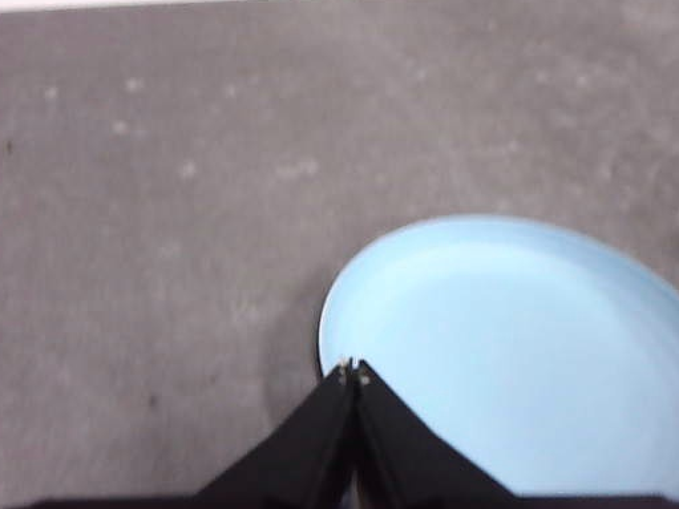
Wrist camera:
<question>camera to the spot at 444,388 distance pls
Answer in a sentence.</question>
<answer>Relative to the camera, the spot at 444,388 sits at a depth of 297 millimeters.</answer>
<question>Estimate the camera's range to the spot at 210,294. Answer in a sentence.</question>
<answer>In this image, the depth of the spot at 210,294 is roughly 343 millimeters.</answer>
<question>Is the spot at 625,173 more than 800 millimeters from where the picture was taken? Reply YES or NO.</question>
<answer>NO</answer>
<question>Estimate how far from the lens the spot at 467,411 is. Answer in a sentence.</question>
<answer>Along the camera's viewing axis, the spot at 467,411 is 288 millimeters out.</answer>
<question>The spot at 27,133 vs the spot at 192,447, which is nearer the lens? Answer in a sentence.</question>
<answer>For the spot at 27,133 versus the spot at 192,447, closer to the camera is the spot at 192,447.</answer>
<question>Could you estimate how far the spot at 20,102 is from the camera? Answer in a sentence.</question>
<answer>The image puts the spot at 20,102 at a depth of 496 millimeters.</answer>
